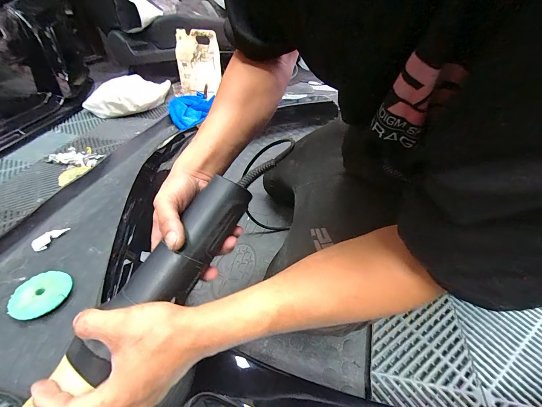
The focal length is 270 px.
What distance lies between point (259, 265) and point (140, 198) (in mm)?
414

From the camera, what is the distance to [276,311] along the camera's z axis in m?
0.239

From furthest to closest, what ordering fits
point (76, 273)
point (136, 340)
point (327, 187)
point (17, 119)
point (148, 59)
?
point (148, 59) > point (17, 119) > point (76, 273) > point (327, 187) > point (136, 340)

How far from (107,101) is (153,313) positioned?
46.87 inches

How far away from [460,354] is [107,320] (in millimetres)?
544

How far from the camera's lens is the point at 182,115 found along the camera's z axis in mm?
1062

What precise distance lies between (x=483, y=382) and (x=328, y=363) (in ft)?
0.805

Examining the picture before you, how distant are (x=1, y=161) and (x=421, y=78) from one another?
117.9 cm

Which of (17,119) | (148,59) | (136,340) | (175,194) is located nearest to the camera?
(136,340)

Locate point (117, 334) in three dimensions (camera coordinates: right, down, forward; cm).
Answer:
(-12.5, 10.7, 21.8)

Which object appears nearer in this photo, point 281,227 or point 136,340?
point 136,340

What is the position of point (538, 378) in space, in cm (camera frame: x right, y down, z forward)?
(43.4, 28.4, 43.3)

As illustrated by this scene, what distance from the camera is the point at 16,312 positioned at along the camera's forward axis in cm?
47.1

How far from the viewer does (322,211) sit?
1.514ft

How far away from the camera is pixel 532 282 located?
162 mm

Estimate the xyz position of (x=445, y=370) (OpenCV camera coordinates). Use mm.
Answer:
(288, 276, 440)

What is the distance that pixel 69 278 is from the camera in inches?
20.87

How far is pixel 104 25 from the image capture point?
1.407 metres

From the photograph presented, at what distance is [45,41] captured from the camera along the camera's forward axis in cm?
104.0

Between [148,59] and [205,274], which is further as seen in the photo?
[148,59]

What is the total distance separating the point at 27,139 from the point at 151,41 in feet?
2.220

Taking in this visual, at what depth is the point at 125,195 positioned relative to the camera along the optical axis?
29.87 inches
